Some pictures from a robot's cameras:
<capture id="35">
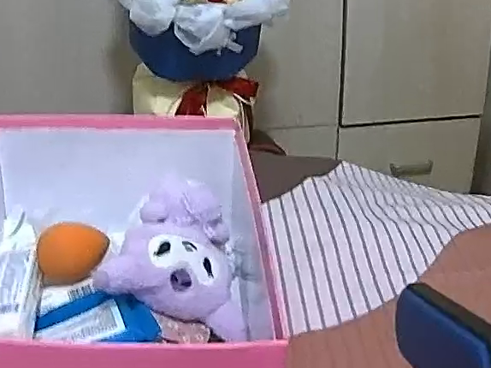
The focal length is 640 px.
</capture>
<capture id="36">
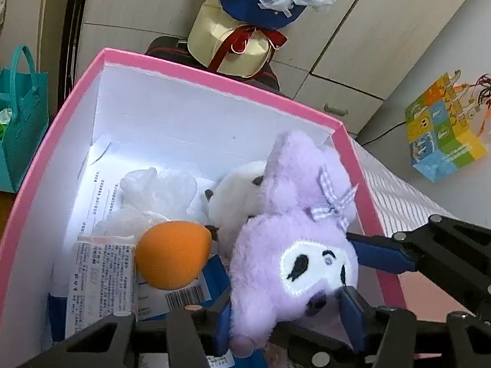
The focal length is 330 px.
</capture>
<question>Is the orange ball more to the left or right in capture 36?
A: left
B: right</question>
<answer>A: left</answer>
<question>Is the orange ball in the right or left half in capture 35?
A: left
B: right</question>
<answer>A: left</answer>
